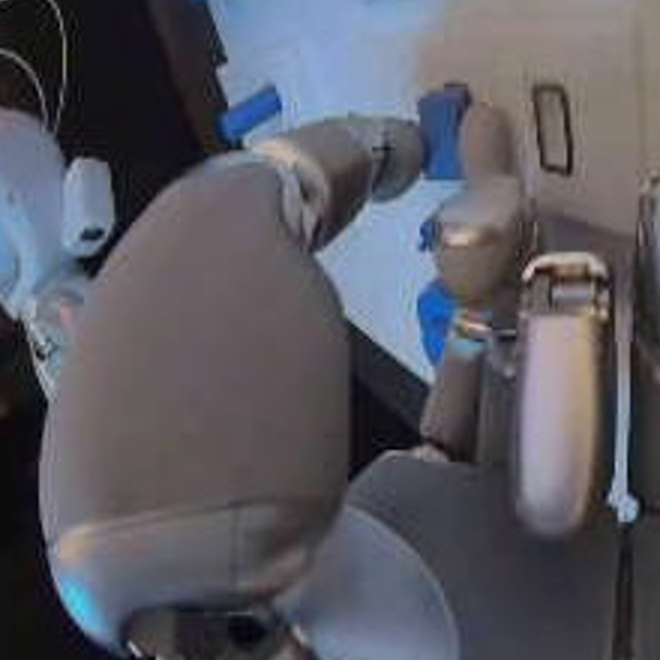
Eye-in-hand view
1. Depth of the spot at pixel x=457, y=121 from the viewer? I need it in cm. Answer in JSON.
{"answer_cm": 12.0}
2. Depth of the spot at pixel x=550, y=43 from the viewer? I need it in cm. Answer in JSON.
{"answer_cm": 8.6}
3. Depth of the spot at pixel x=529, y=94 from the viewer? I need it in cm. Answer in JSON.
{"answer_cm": 10.1}
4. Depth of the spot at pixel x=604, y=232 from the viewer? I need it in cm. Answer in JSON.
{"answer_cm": 10.4}
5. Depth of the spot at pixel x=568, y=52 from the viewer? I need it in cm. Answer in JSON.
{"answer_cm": 8.3}
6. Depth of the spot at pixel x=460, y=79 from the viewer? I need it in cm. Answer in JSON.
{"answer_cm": 12.1}
